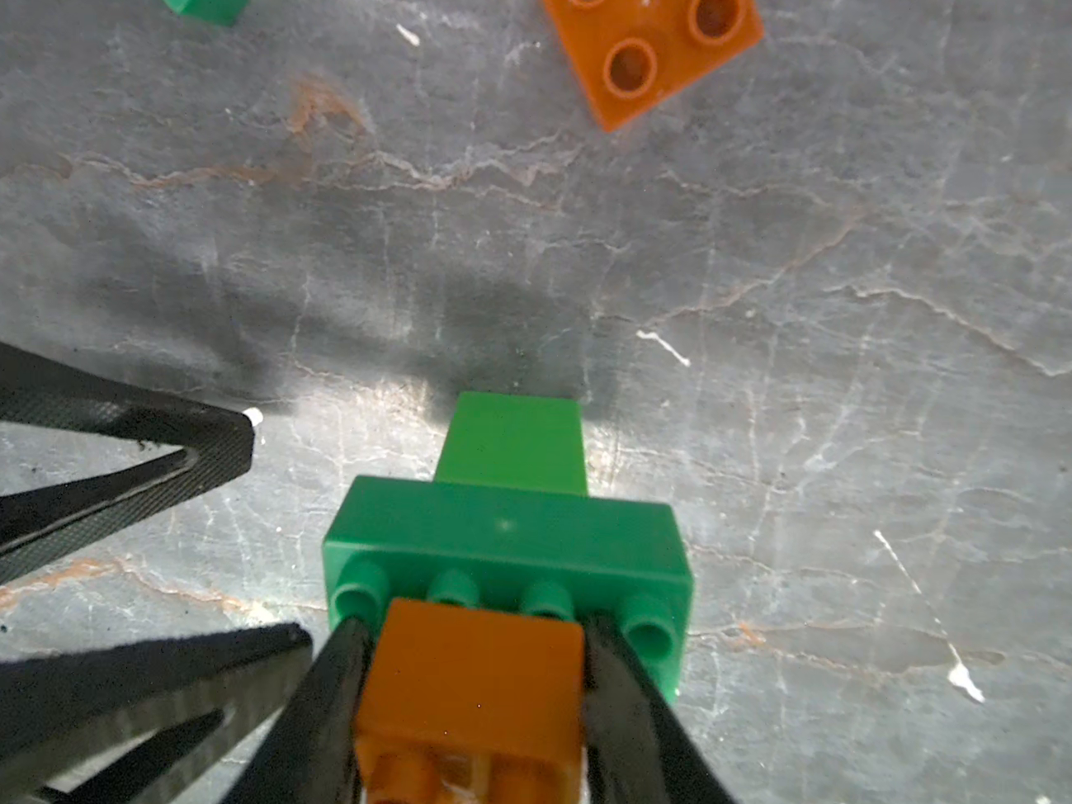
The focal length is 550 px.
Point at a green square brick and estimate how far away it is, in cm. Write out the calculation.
Pixel: (540, 554)
Opposite edges: (330, 527), (689, 606)
Apparent size = √((689 - 330)² + (606 - 527)²) = 368 px
Physical size ≈ 6.4 cm
Depth = focal length × physical size / apparent size = 550 × 6.4 / 368 = 9.6 cm
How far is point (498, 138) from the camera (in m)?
0.127
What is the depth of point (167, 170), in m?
0.137
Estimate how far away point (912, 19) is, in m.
0.112
